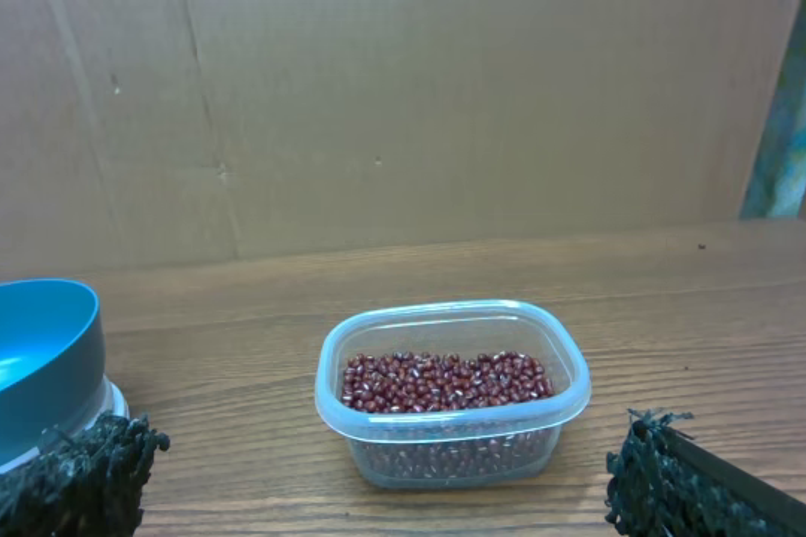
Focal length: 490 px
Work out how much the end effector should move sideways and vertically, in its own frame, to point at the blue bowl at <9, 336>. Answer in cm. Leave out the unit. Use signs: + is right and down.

(-29.3, 13.1)

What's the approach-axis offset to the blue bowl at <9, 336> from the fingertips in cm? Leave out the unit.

23.9

